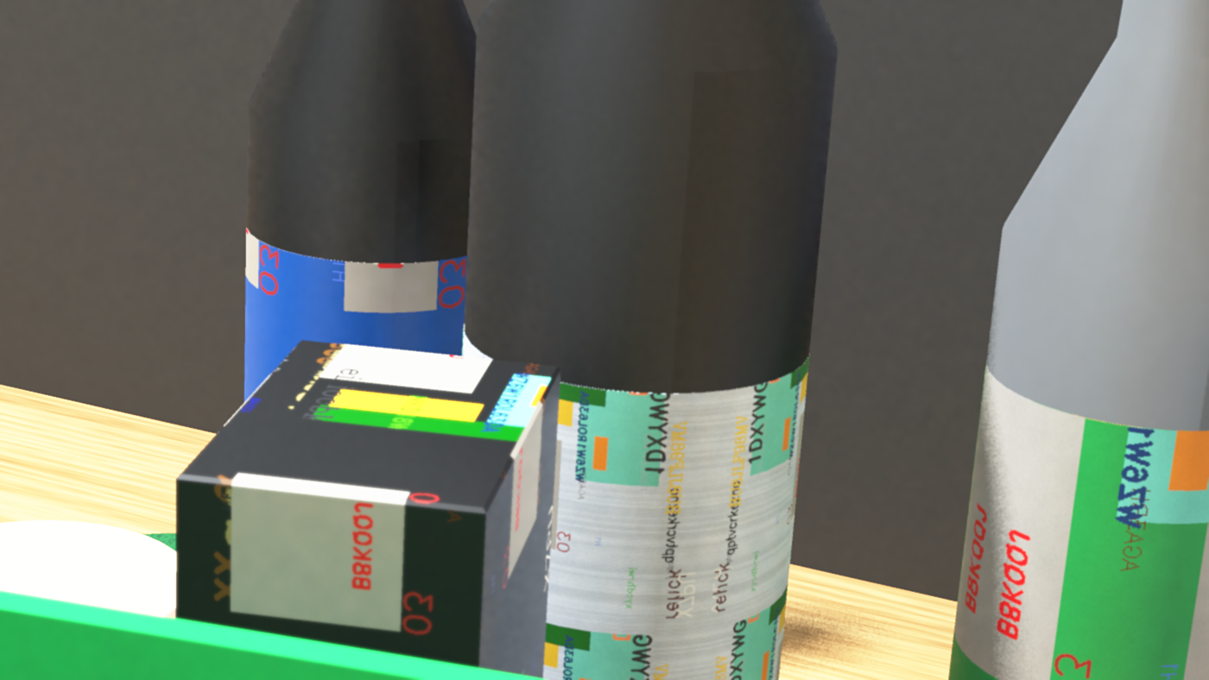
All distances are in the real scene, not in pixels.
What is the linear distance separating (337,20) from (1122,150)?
223 mm

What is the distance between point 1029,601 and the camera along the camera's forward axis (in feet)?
1.851

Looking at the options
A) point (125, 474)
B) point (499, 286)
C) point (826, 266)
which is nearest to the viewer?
point (499, 286)

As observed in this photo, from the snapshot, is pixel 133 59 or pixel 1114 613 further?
pixel 133 59

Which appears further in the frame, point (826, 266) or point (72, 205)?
point (72, 205)

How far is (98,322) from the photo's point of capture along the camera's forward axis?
0.924 metres

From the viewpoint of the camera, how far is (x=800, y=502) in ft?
2.675

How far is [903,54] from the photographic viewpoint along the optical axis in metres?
0.755

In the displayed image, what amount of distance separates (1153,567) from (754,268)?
4.96 inches

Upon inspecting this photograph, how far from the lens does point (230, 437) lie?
44.0 cm

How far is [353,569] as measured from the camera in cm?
42.0

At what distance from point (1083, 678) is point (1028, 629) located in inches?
0.71

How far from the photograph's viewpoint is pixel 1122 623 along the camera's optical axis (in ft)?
1.820

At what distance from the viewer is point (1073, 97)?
73.6cm

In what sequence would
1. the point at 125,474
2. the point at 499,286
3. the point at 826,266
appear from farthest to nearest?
the point at 125,474 > the point at 826,266 > the point at 499,286

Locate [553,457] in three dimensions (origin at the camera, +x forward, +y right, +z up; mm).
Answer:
(497, -11, -26)

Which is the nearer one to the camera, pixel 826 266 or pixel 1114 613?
pixel 1114 613

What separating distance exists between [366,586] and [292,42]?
255mm

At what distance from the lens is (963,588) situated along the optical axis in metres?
0.591

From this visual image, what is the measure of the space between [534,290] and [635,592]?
0.078m

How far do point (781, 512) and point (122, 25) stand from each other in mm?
431

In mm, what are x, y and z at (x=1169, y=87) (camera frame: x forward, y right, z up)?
(533, 135, 60)

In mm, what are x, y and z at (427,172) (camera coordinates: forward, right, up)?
(629, -50, 47)
